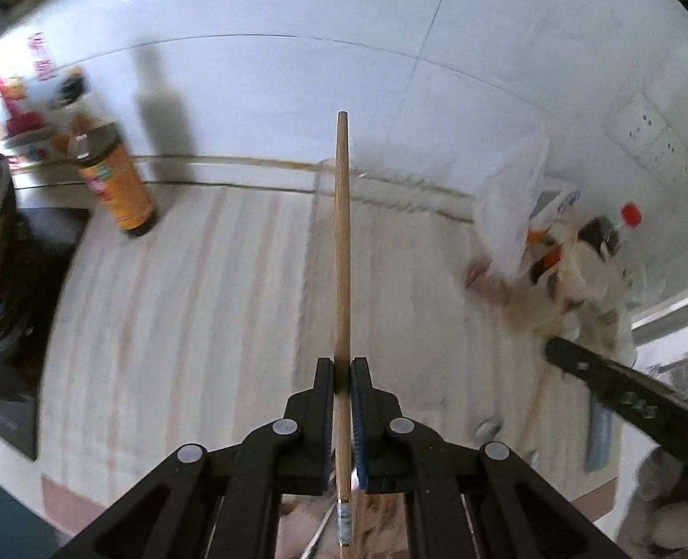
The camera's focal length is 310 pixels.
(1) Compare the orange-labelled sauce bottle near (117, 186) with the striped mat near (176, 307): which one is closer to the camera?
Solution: The orange-labelled sauce bottle
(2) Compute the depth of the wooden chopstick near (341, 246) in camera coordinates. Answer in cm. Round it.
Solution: 14 cm
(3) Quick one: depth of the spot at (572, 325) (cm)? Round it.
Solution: 40 cm
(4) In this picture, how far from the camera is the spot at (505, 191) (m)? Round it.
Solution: 0.32 m
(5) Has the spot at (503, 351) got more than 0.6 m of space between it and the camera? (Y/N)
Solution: N
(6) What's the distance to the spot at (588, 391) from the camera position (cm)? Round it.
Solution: 39 cm
